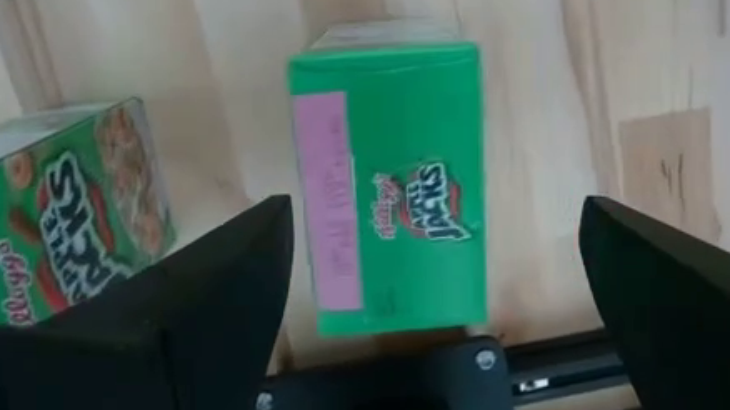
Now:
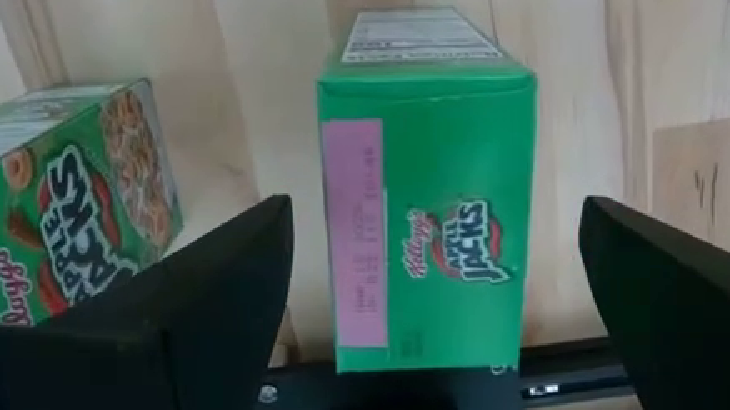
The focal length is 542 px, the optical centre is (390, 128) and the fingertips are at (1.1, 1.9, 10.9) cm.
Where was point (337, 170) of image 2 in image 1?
[307, 141]
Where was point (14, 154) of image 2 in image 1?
[16, 155]
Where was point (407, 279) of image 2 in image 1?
[377, 240]
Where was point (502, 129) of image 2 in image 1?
[453, 95]
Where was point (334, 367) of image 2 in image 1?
[324, 374]
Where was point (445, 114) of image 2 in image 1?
[403, 83]
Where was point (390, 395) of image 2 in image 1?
[380, 400]
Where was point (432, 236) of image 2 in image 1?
[397, 198]
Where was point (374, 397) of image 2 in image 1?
[368, 402]
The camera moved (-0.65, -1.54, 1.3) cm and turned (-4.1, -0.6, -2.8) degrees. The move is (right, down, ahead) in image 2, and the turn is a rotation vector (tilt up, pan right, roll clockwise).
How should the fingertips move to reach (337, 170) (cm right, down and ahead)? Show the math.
Match in image 1: (307, 141)
Lens distortion: small
With the camera's turn undone = (307, 141) rotated by (4.1, 0.6, 2.8) degrees = (313, 98)
Parallax in y = 98 − 170 = -72 px
Pixels from centre = 98 − 128 = -30 px
Depth = (focal length × move down − pixels from centre × move ahead) ÷ parallax = (542 × (-1.54) − (-30) × 1.3) ÷ (-72) = (-834.68 − (-39)) ÷ (-72) = -795.68 ÷ (-72) = 11.1 cm
Right of the camera = (x − centre x) × depth ÷ focal length = (337 − 390) × 11.1 ÷ 542 = -1.1 cm
Down from the camera = (y − centre y) × depth ÷ focal length = (170 − 128) × 11.1 ÷ 542 = 0.9 cm
From the fingertips = (right, down, depth) − fingertips = (-1.1, 0.9, 11.1) − (1.1, 1.9, 10.9) = (-2.2, -1.0, 0.2) cm
Is that point where the fingertips would close? maybe
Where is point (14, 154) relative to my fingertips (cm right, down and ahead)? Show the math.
Match in image 1: (16, 155)
Lens distortion: small
With the camera's turn undone = (16, 155) rotated by (4.1, 0.6, 2.8) degrees = (24, 98)
Parallax in y = 98 − 154 = -56 px
Pixels from centre = 98 − 128 = -30 px
Depth = (focal length × move down − pixels from centre × move ahead) ÷ parallax = (542 × (-1.54) − (-30) × 1.3) ÷ (-56) = (-834.68 − (-39)) ÷ (-56) = -795.68 ÷ (-56) = 14.2 cm
Right of the camera ≈ -10.0 cm
Down from the camera ≈ 0.7 cm
From the fingertips = (right, down, depth) − fingertips = (-10.0, 0.7, 14.2) − (1.1, 1.9, 10.9) = (-11.1, -1.2, 3.3) cm
Is that point where the fingertips would close? no
